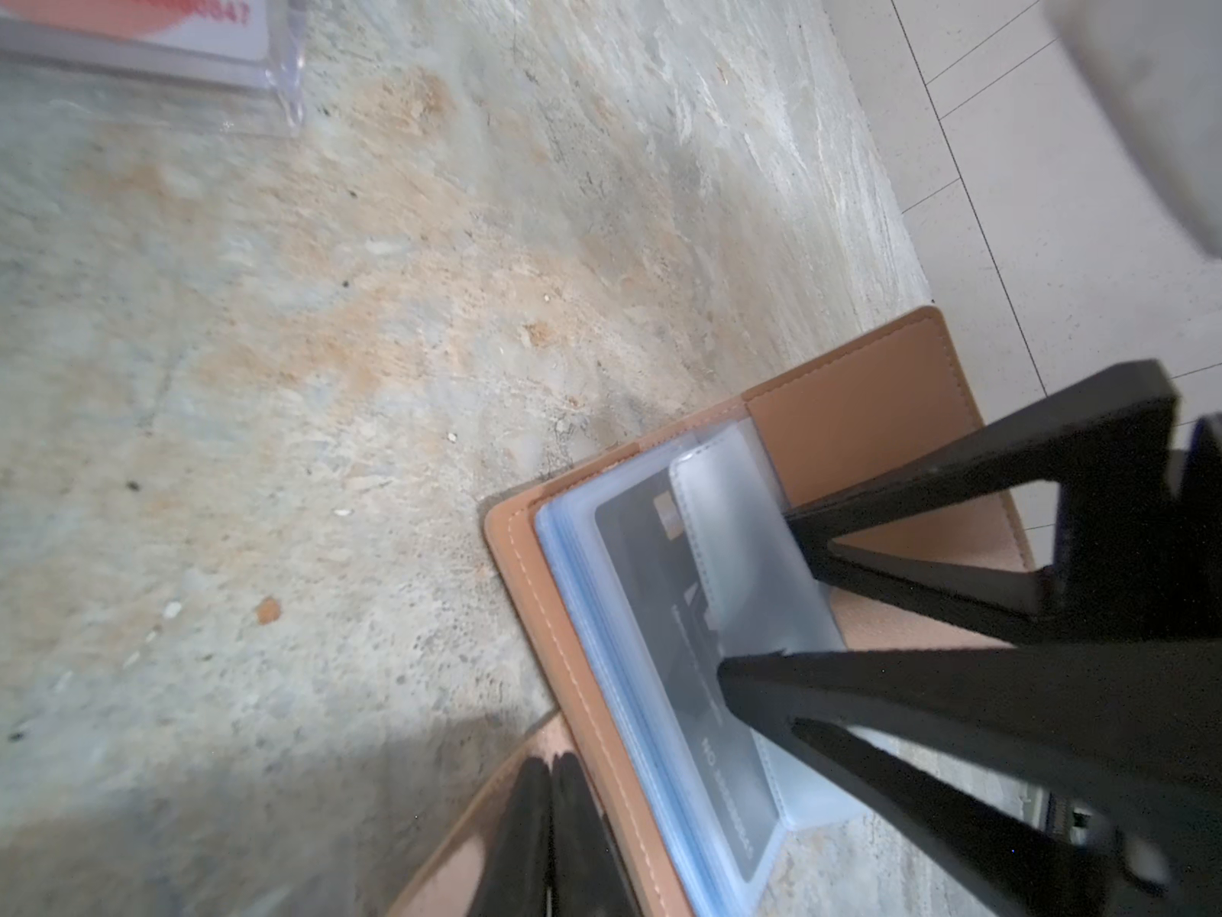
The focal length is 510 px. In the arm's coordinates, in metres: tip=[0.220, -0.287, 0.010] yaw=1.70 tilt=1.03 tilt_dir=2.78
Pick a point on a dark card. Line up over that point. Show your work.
Dark card: at (657, 580)
Going straight down, the gripper lands at: (532, 768)
Error right in the picture: about 0.029 m
Error up in the picture: about 0.036 m
Picture right, in the arm's axes = (cos(yaw), sin(yaw)) = (cos(1.70), sin(1.70)) = (-0.129, 0.992)
Picture up, in the arm's axes = (-sin(yaw), cos(yaw)) = (-0.992, -0.129)
Move = error right * picture right + error up * picture up = 0.029 * (-0.129, 0.992) + 0.036 * (-0.992, -0.129) = (-0.039, 0.024) m
New position = tip + move = (0.220, -0.287) + (-0.039, 0.024) = (0.181, -0.263) m
Length of the move = sqrt((-0.039)^2 + 0.024^2) = 0.046 m
Lined up to begin with (within 0.02 m)? 0.046 >= 0.02, so no
